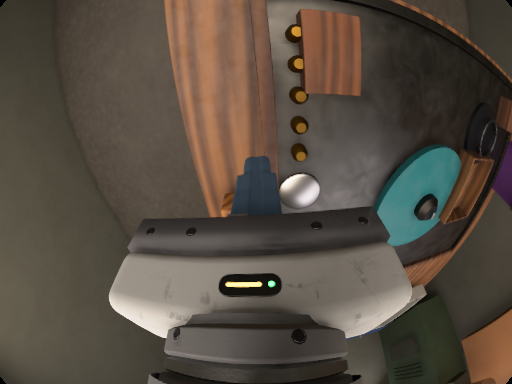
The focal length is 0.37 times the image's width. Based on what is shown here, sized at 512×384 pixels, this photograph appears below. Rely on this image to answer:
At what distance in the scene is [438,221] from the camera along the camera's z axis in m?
0.452

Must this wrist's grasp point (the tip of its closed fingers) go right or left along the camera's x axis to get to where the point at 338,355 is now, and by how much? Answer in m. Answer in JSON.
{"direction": "right", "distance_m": 0.020}

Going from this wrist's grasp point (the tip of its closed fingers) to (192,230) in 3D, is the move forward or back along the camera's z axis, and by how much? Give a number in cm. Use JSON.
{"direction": "back", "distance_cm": 8.9}

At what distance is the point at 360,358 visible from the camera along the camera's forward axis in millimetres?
1646

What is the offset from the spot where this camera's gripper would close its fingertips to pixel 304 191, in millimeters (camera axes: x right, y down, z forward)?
(95, 21, 207)

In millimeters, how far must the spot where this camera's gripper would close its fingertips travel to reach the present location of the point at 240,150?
214

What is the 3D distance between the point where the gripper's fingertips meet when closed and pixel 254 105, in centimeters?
20.0

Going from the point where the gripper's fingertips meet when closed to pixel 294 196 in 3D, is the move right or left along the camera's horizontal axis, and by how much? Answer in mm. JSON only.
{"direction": "right", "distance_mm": 76}

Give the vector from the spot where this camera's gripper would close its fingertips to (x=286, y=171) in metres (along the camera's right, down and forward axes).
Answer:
(0.056, -0.017, 0.193)

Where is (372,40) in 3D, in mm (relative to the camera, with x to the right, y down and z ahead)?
(193, -251, 201)

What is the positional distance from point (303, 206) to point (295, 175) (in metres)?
0.078

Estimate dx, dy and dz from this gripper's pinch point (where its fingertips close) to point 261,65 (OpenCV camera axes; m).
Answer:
(0.006, -0.160, 0.069)

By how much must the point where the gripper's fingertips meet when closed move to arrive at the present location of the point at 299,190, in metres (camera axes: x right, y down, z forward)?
(0.084, 0.019, 0.205)

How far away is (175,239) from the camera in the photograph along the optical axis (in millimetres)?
71

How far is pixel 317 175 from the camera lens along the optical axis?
1.178 ft

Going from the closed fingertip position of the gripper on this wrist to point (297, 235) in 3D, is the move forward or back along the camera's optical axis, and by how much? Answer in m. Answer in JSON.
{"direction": "back", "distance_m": 0.095}

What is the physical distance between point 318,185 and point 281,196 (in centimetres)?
7.7

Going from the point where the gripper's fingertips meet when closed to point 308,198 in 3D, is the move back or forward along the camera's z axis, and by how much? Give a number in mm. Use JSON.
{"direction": "forward", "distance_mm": 217}

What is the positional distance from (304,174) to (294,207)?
0.262 ft

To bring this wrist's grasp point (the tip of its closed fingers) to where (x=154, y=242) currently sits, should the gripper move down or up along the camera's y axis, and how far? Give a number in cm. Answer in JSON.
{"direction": "down", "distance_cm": 4.3}
